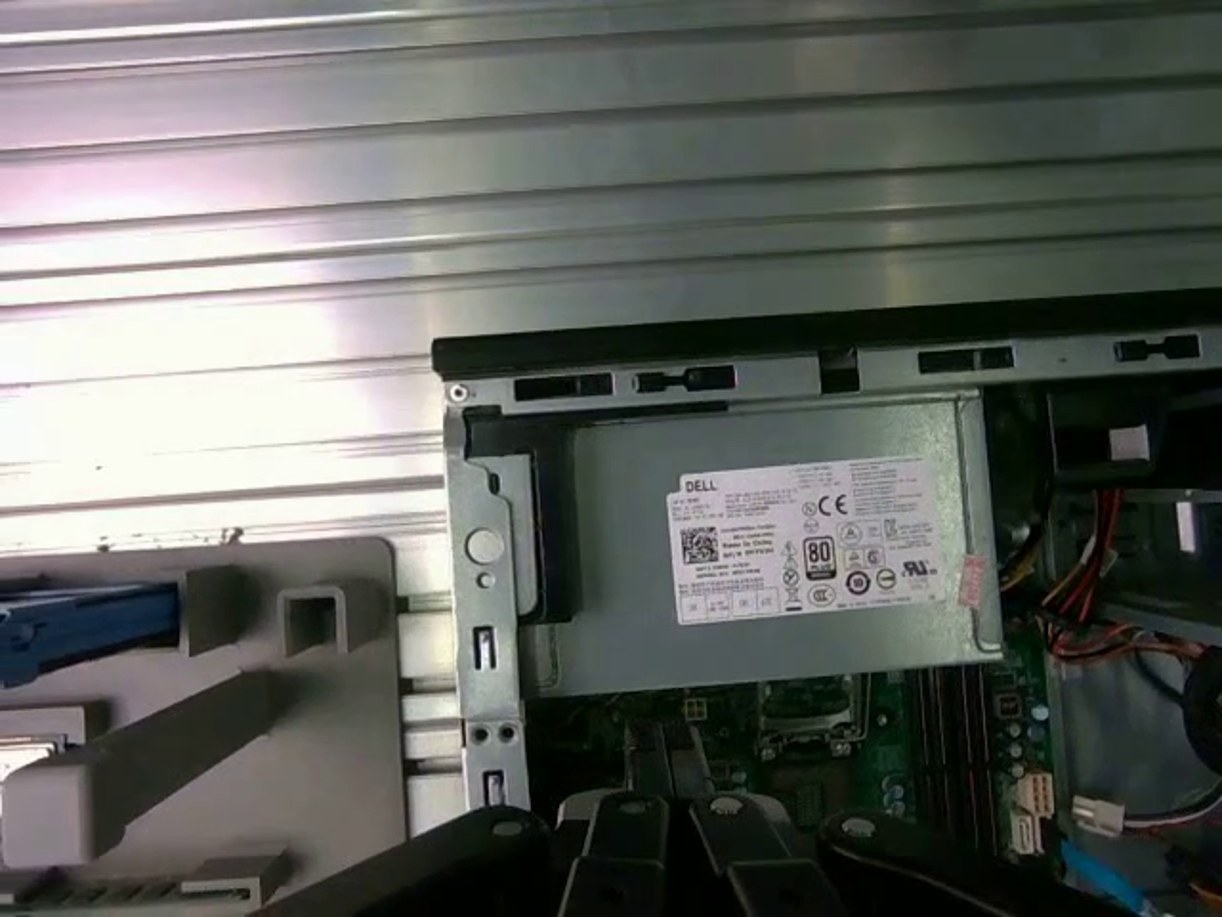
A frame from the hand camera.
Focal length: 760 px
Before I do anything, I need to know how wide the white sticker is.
42 millimeters

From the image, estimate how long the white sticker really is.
76 millimeters

